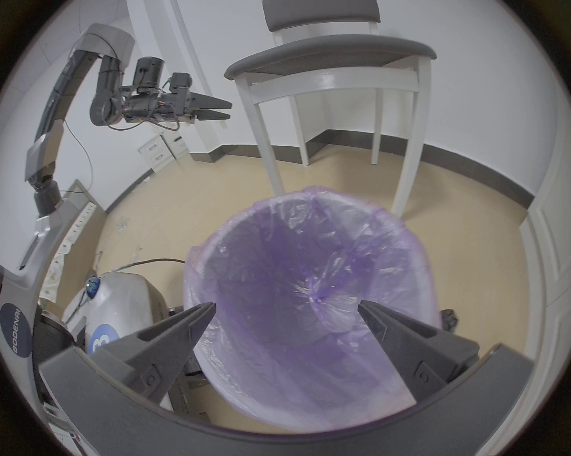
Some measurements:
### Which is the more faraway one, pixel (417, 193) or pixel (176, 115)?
pixel (417, 193)

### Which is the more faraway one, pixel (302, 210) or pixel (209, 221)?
pixel (209, 221)

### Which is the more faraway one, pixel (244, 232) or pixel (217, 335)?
pixel (244, 232)

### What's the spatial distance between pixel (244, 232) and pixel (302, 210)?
3.2 in

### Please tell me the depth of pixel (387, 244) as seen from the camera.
5.9 in

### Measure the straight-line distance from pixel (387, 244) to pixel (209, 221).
25.2 in

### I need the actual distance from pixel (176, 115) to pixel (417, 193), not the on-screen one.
28.6 in

